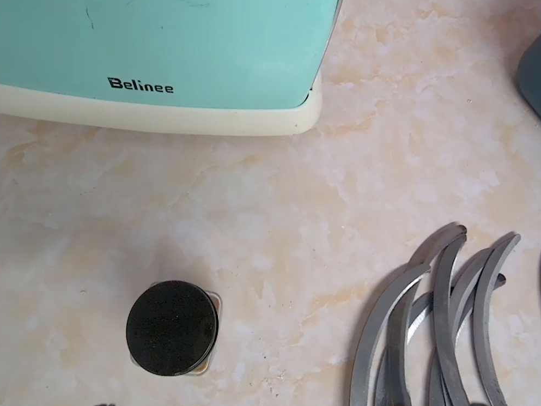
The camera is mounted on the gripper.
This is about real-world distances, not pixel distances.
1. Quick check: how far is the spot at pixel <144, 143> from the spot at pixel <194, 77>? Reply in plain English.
About 8.6cm.
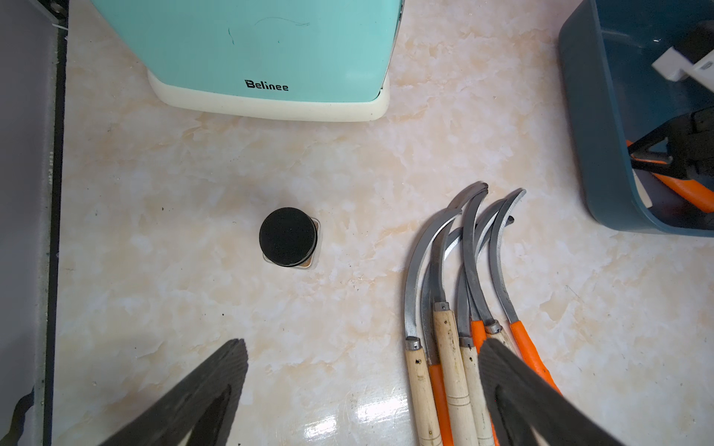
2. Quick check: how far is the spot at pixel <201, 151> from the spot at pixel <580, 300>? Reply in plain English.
About 50.6cm.
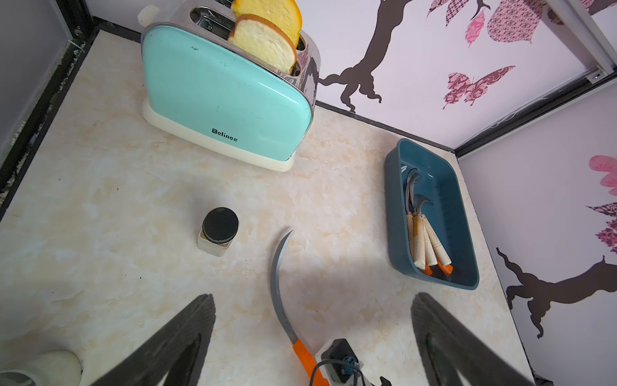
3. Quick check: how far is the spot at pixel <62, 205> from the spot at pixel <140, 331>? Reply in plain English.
About 18.8cm.
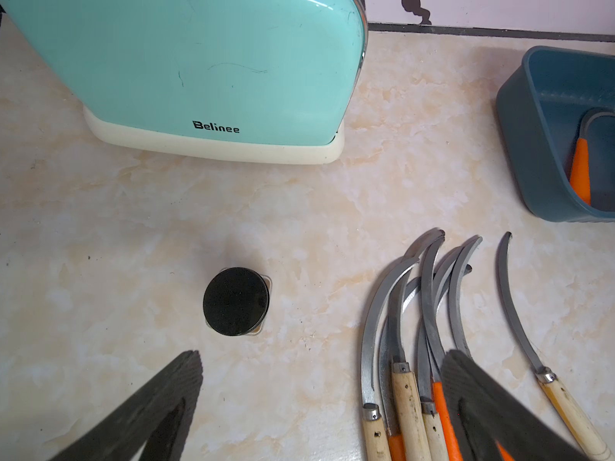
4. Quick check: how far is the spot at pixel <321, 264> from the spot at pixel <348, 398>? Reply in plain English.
About 13.0cm.
